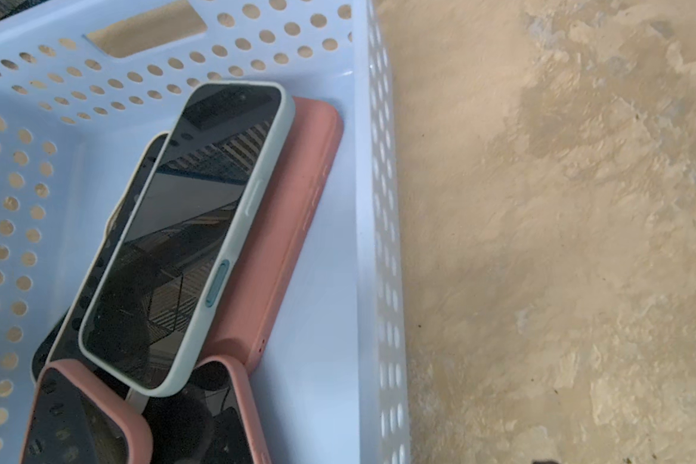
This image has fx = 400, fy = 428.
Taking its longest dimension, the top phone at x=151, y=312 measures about 15.6 centimetres.
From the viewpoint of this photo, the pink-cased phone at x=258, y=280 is 21.4 centimetres away.
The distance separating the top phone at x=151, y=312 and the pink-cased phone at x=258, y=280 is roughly 5.4 centimetres.
